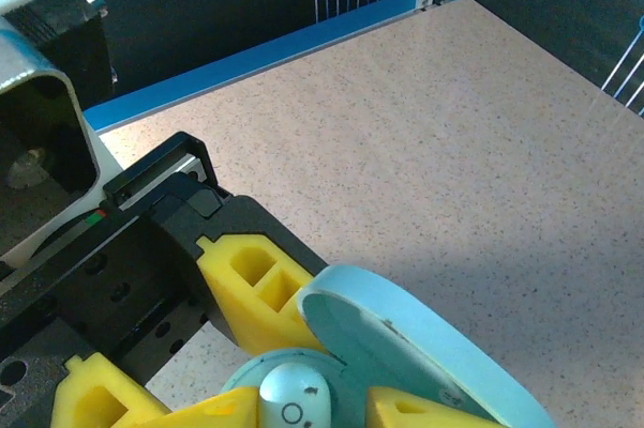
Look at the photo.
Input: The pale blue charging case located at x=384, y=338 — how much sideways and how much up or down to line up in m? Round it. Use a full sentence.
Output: Getting the TCP in line with the pale blue charging case takes 0.01 m to the right and 0.02 m up.
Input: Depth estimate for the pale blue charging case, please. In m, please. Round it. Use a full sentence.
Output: The pale blue charging case sits 0.08 m from the camera.
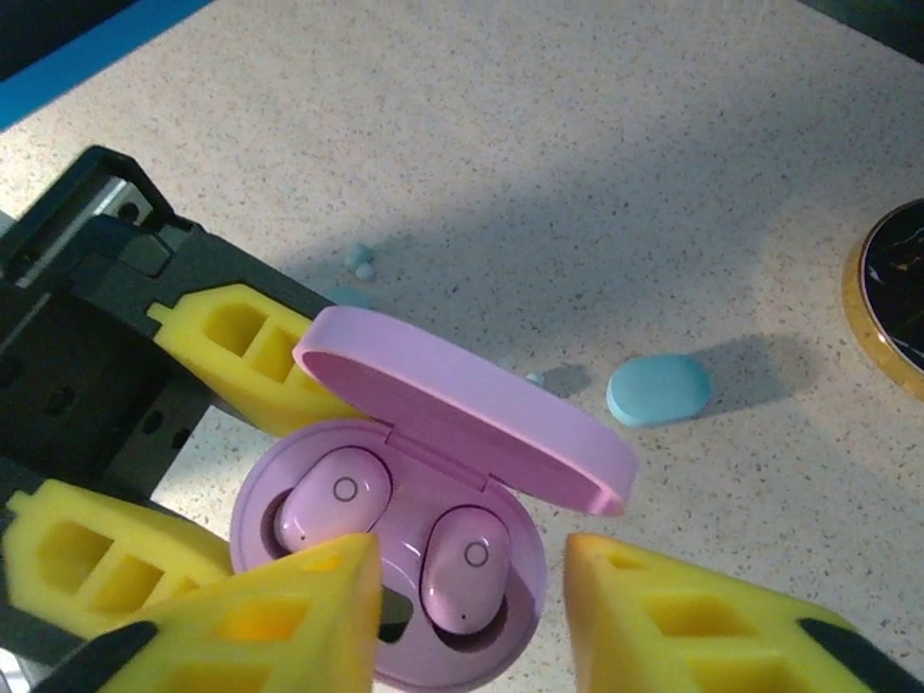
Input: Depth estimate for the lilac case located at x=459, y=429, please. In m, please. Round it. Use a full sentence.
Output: The lilac case sits 0.10 m from the camera.
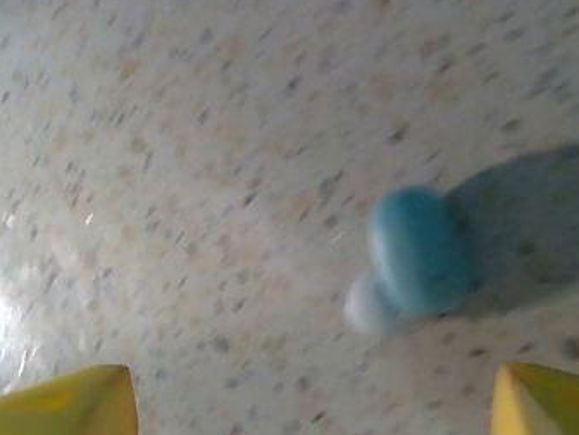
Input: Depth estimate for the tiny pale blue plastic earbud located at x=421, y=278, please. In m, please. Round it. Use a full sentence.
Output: The tiny pale blue plastic earbud located at x=421, y=278 sits 0.11 m from the camera.
